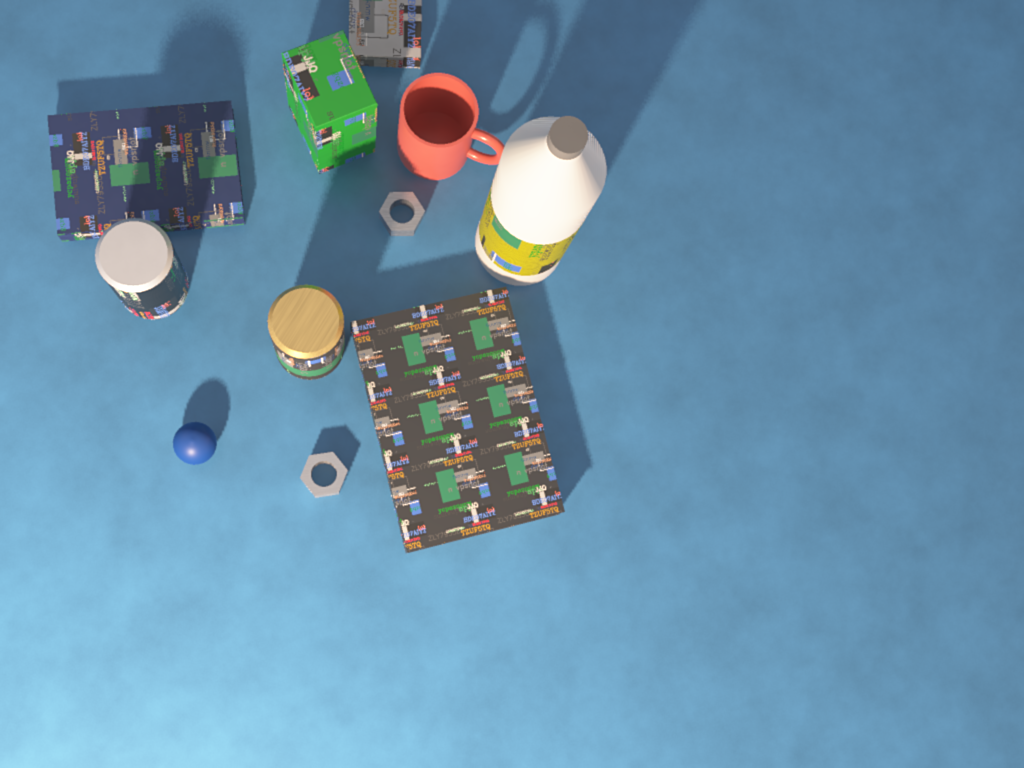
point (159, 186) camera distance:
1.27 m
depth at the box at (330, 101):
1.19 m
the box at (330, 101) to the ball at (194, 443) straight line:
0.33 m
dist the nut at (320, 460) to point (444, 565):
0.15 m
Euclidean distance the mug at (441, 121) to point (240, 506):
0.43 m
